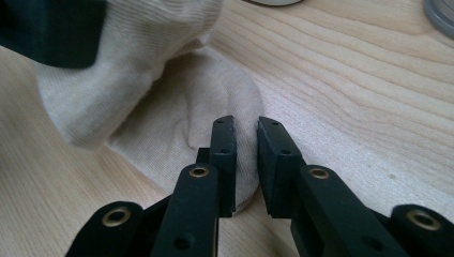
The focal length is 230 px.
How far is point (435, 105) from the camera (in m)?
0.11
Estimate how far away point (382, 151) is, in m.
0.10
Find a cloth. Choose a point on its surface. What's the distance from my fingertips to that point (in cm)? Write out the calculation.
Where the fingertips would meet: at (245, 141), depth ≈ 11.2 cm
Cloth: at (110, 104), depth ≈ 7.3 cm
Forward = object depth − fingertip depth = 7.3 − 11.2 = -3.9 cm
Right of the fingertips ≈ -4.5 cm
Down from the fingertips ≈ -1.4 cm
Total distance = √(forward² + right² + down²) = √((-3.9)² + (-4.5)² + (-1.4)²) = 6.1 cm
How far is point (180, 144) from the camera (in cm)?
10.3
